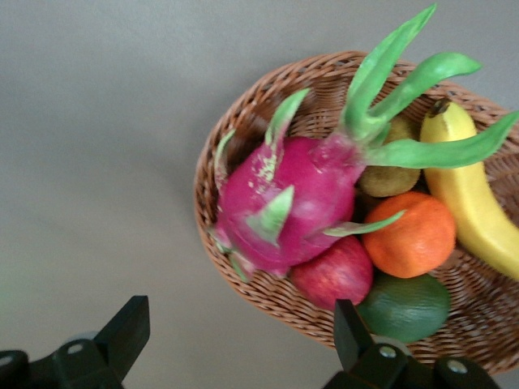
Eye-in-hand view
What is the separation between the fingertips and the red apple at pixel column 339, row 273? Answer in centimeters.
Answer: 11.8 centimetres
